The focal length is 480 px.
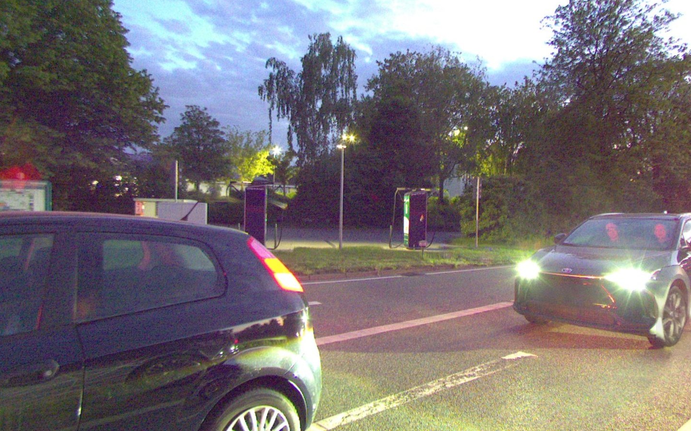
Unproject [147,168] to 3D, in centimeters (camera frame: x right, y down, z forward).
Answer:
(-1404, -320, 3398)

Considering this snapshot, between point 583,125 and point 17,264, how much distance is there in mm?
35000

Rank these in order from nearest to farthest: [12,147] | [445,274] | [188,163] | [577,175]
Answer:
[445,274] → [12,147] → [577,175] → [188,163]

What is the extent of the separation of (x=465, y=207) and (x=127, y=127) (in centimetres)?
1636

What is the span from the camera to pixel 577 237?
7967mm

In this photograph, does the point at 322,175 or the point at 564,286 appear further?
the point at 322,175

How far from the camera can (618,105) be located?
3237 centimetres

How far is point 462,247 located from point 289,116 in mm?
20982

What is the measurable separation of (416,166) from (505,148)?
70.6ft

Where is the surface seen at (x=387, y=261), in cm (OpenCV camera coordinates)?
(127, 131, 1412)

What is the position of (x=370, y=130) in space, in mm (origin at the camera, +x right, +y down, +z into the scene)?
(1984, -6368, 37142)

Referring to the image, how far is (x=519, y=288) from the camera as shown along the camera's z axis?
666 cm

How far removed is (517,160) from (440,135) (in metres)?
21.9

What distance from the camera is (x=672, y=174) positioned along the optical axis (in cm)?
3622

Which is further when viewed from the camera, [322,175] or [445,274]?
[322,175]

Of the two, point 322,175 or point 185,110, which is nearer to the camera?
point 322,175

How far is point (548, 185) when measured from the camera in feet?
95.8

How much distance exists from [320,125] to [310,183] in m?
4.35

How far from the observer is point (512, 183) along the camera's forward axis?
23.7 metres

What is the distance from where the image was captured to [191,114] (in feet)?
153

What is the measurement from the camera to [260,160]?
70.3 meters

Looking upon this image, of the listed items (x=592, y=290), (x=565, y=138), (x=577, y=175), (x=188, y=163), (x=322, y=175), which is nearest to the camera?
(x=592, y=290)

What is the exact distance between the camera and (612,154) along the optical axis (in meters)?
29.2
